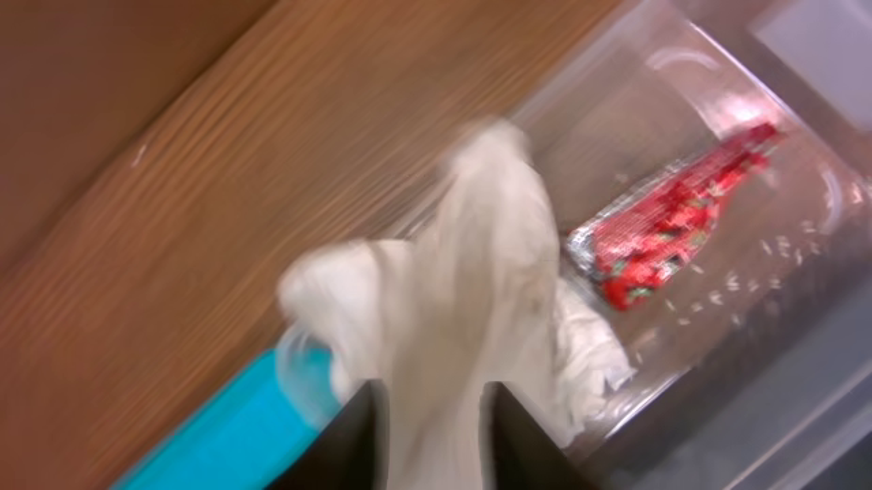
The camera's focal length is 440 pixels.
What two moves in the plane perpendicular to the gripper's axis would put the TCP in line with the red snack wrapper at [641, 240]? In the gripper's own frame, pointing the fingers straight at the red snack wrapper at [641, 240] calls for a shift of 11.9 cm right and 3.2 cm down.
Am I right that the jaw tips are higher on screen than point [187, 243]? No.
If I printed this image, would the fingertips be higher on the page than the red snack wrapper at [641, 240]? No.
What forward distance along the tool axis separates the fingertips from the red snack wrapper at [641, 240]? The gripper's remaining advance to be level with the red snack wrapper is 16.0 cm.
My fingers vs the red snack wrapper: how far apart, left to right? The TCP must translate sideways to align with the red snack wrapper, by 11.9 cm right.
